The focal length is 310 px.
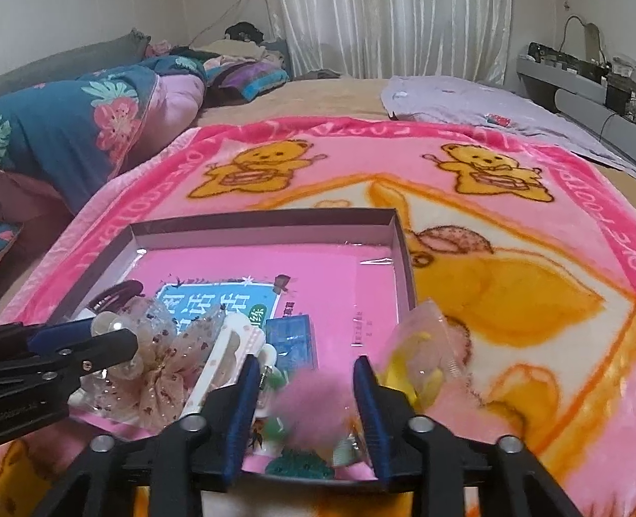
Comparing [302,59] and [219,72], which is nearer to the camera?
[219,72]

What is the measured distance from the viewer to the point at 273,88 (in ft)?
4.201

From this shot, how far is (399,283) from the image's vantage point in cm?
23.9

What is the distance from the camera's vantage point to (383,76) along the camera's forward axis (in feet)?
7.297

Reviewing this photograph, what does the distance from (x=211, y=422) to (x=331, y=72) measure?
2.602m

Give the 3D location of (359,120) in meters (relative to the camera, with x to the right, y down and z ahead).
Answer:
(0.089, -0.292, 0.607)

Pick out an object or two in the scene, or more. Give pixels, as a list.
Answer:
- folded floral quilt [57,128]
- box [402,259]
- fuzzy pink pom-pom [316,400]

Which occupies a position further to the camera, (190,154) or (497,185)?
(190,154)

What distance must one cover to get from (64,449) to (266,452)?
0.165 meters

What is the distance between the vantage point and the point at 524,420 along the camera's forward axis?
143mm

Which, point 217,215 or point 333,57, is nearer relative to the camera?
point 217,215

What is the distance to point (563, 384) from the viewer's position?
0.155 meters

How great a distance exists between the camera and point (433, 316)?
0.128m

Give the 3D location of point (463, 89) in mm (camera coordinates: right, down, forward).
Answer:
(636, -757, 1106)

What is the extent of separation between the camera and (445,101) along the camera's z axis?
32.08 inches

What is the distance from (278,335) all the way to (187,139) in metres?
0.592

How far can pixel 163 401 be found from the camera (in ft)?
0.498

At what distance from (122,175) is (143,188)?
5.7cm
